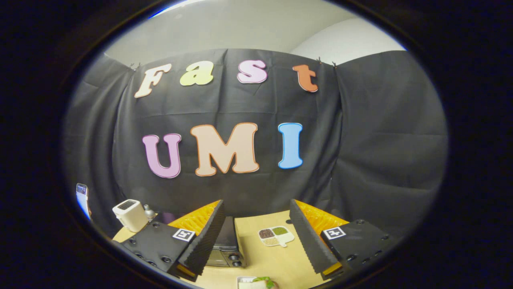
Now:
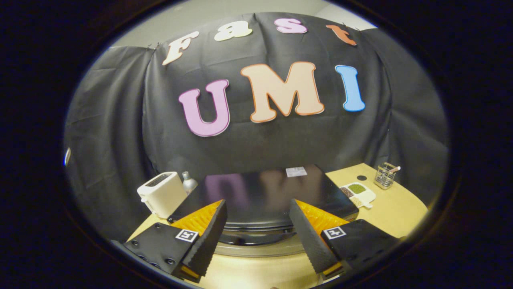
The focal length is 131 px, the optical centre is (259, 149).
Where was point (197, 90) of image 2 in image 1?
[157, 137]
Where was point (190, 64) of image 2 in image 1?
[154, 107]
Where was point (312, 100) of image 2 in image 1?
[249, 160]
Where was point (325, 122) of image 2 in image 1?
[260, 178]
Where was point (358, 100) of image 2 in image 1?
[295, 157]
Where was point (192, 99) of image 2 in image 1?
[153, 144]
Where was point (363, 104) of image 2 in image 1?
[301, 160]
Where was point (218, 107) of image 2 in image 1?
[171, 157]
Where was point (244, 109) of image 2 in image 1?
[192, 163]
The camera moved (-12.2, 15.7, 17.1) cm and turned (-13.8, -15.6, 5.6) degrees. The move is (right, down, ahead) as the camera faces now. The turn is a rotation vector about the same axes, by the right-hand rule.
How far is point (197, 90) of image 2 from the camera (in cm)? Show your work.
In image 1: (157, 137)
Lens distortion: too large to triangulate
Estimated depth ≈ 57.6 cm
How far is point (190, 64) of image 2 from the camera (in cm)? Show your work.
In image 1: (154, 107)
Lens distortion: too large to triangulate
Estimated depth ≈ 51.9 cm
